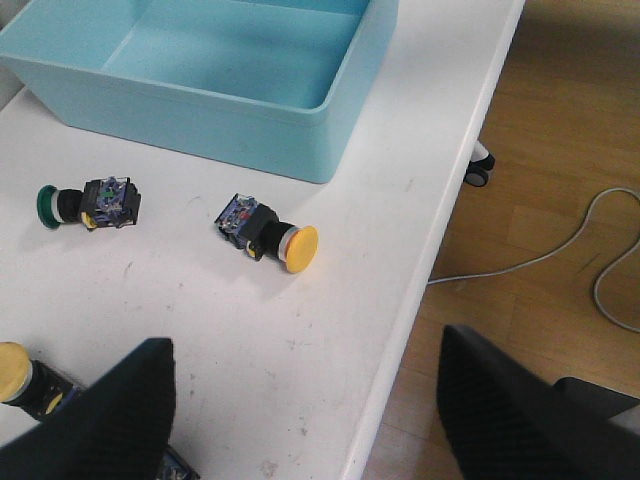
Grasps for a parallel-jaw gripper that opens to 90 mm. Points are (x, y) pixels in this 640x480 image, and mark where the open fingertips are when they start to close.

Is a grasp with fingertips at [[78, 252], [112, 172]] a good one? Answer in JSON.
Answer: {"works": true}

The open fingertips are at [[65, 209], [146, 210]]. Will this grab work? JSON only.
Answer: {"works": false, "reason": "finger_hits_object"}

